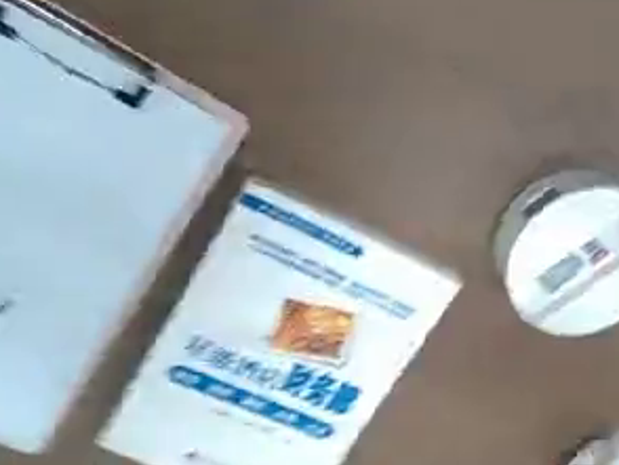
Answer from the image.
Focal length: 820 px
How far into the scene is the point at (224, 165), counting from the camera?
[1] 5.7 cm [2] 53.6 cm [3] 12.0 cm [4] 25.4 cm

[2] 53.6 cm

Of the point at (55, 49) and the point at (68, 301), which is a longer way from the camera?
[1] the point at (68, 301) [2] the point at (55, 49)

[1] the point at (68, 301)

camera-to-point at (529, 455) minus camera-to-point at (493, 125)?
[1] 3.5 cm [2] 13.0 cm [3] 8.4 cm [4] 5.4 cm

[2] 13.0 cm

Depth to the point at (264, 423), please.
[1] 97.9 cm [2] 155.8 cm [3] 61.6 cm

[3] 61.6 cm

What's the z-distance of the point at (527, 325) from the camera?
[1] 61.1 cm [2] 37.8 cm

[1] 61.1 cm

